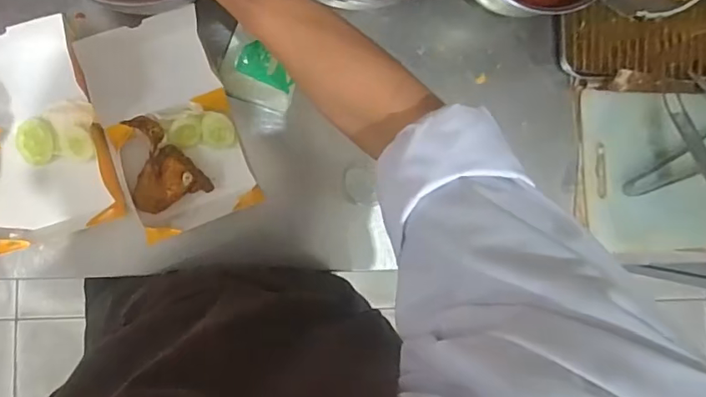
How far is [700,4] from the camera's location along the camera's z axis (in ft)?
2.63

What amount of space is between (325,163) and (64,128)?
1.187 feet

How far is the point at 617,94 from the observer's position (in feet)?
2.49

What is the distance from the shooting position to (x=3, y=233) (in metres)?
0.56

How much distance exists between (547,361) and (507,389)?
0.02m

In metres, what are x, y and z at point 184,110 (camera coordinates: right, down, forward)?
(-0.206, -0.107, 0.592)

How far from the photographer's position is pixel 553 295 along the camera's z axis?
0.24 meters

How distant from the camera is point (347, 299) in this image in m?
0.44

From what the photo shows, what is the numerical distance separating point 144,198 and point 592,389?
52.8 centimetres

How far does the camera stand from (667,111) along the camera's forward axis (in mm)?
774

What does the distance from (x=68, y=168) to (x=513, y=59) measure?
2.001ft

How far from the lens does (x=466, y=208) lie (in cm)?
29.4

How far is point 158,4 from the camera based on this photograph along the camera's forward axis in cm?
54.0

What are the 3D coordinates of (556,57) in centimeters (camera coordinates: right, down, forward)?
(27.1, -19.7, 76.0)

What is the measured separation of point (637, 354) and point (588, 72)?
63.5 cm

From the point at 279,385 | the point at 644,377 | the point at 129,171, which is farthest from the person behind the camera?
the point at 129,171

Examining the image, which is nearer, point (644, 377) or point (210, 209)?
point (644, 377)

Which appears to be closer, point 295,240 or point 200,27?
point 200,27

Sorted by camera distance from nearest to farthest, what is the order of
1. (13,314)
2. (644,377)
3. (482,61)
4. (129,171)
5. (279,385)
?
1. (644,377)
2. (279,385)
3. (129,171)
4. (482,61)
5. (13,314)

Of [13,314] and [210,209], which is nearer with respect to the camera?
[210,209]

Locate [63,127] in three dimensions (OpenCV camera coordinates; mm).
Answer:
(-345, -84, 555)

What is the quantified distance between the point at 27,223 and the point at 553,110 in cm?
71.5

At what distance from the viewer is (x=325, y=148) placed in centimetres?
75.3
